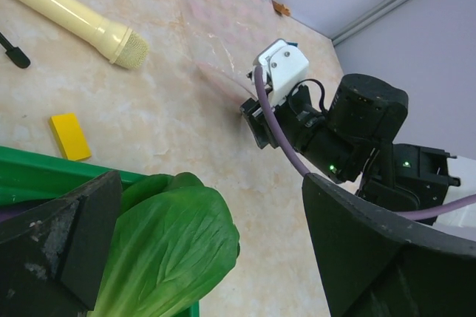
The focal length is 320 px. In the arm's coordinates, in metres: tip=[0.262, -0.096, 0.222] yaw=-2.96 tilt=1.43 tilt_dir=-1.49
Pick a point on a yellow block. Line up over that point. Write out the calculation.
Yellow block: pixel (70, 137)
Going straight down, the gripper lands at: (70, 251)
Error right in the picture: about -0.028 m
Error up in the picture: about 0.105 m
Picture right, in the arm's axes = (cos(yaw), sin(yaw)) = (cos(-2.96), sin(-2.96)) = (-0.984, -0.181)
Picture up, in the arm's axes = (-sin(yaw), cos(yaw)) = (0.181, -0.984)
Move = error right * picture right + error up * picture up = -0.028 * (-0.984, -0.181) + 0.105 * (0.181, -0.984) = (0.047, -0.098) m
Goal = tip + move = (0.262, -0.096) + (0.047, -0.098) = (0.309, -0.194) m
Distance to move = sqrt(0.047^2 + (-0.098)^2) = 0.109 m
Lined up before moving (within 0.02 m)? 0.109 >= 0.02, so no
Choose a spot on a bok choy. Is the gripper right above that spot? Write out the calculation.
Bok choy: pixel (171, 250)
Going straight down, the gripper lands at: (70, 251)
Error right in the picture: about 0.045 m
Error up in the picture: about -0.010 m
Picture right, in the arm's axes = (cos(yaw), sin(yaw)) = (cos(-2.96), sin(-2.96)) = (-0.984, -0.181)
Picture up, in the arm's axes = (-sin(yaw), cos(yaw)) = (0.181, -0.984)
Move = error right * picture right + error up * picture up = 0.045 * (-0.984, -0.181) + (-0.010) * (0.181, -0.984) = (-0.046, 0.002) m
Goal = tip + move = (0.262, -0.096) + (-0.046, 0.002) = (0.216, -0.094) m
Distance to move = sqrt((-0.046)^2 + 0.002^2) = 0.046 m
Lined up (within 0.02 m)? 0.046 >= 0.02, so no
